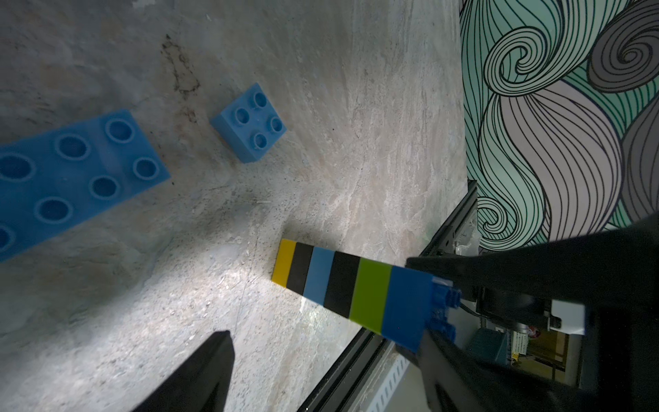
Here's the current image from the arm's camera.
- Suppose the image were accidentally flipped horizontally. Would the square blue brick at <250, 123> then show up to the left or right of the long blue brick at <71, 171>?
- Left.
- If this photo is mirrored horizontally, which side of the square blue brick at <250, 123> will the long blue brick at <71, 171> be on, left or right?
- Right.
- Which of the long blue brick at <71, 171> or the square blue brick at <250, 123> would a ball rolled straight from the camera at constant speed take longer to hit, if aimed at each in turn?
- The square blue brick.
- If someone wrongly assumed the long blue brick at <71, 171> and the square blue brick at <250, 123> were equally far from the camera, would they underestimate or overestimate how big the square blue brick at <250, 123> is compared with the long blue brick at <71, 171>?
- Underestimate.
